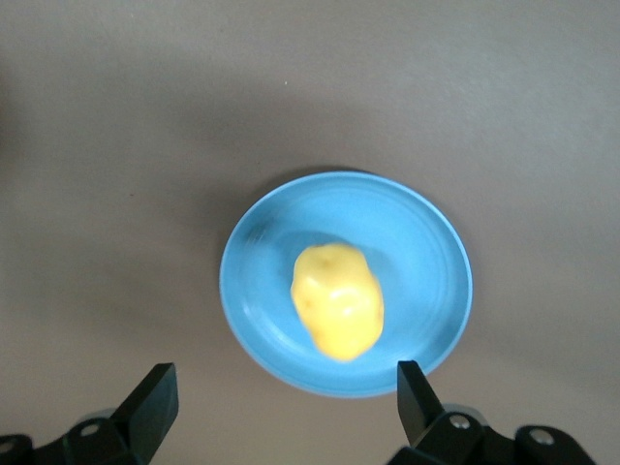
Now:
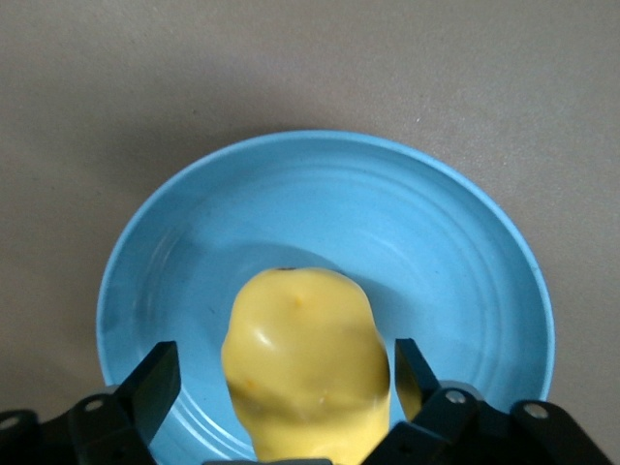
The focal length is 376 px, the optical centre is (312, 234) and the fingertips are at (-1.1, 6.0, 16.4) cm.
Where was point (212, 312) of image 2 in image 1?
[280, 273]
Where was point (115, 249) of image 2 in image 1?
[227, 243]
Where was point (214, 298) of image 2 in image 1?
[281, 265]
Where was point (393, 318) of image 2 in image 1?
[383, 270]
